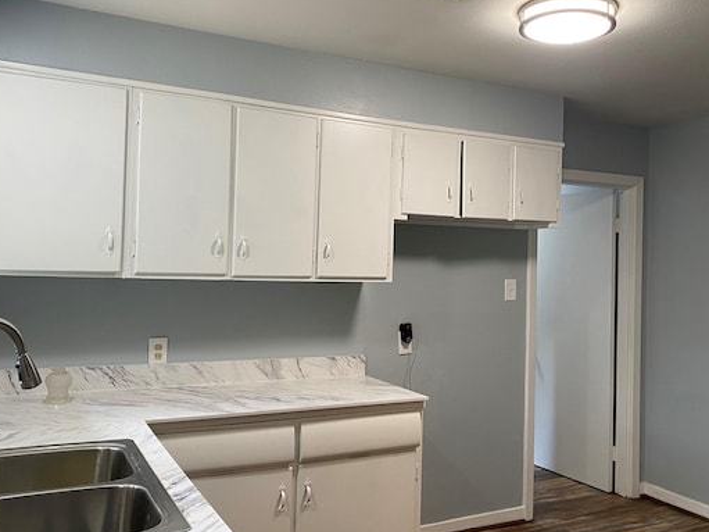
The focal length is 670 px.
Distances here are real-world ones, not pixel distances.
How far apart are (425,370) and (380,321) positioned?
39cm

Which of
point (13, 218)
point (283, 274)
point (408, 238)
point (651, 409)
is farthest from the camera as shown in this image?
point (651, 409)

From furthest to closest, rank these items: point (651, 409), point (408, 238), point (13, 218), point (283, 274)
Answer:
1. point (651, 409)
2. point (408, 238)
3. point (283, 274)
4. point (13, 218)

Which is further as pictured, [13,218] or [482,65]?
[482,65]

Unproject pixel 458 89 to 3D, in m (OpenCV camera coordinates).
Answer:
(0.53, -0.90, 3.41)

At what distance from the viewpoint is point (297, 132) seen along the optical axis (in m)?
2.93

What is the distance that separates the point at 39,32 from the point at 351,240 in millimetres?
1493

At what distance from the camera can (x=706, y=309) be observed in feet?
13.2

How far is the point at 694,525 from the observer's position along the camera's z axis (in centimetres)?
389

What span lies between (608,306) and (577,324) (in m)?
0.31

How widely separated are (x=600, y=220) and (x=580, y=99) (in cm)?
109

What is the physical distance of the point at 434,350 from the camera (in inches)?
144

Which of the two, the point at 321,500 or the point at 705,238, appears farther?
the point at 705,238

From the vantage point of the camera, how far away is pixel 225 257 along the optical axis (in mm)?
2818

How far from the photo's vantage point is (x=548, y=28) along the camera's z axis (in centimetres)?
246

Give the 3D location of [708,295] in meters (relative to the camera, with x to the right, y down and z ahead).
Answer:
(2.14, 0.18, 4.02)

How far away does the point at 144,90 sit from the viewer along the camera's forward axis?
2687 millimetres

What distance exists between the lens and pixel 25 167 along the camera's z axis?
250 cm

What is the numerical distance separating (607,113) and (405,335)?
1884mm

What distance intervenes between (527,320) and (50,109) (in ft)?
8.84

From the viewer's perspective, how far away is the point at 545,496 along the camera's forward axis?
4353 millimetres

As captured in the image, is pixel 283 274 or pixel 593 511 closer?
pixel 283 274

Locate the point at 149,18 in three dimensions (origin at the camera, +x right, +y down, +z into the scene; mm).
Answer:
(-830, -1001, 2751)
